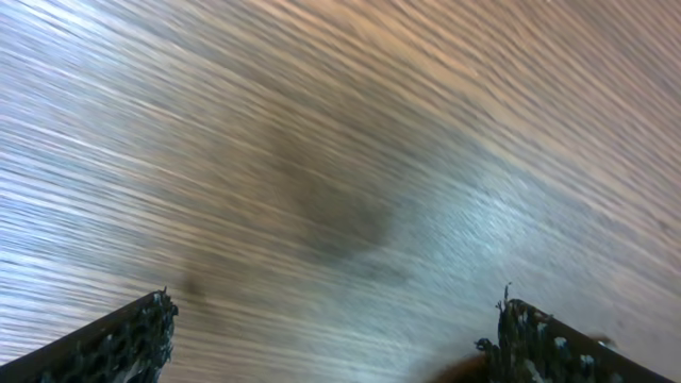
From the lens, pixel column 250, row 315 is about 0.11 m away.
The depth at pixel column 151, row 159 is 0.09 m.
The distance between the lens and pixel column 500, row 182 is 0.12 m.
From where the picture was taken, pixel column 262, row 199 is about 0.10 m away.
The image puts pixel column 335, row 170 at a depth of 0.11 m.
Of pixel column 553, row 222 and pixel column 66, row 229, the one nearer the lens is pixel column 66, row 229.
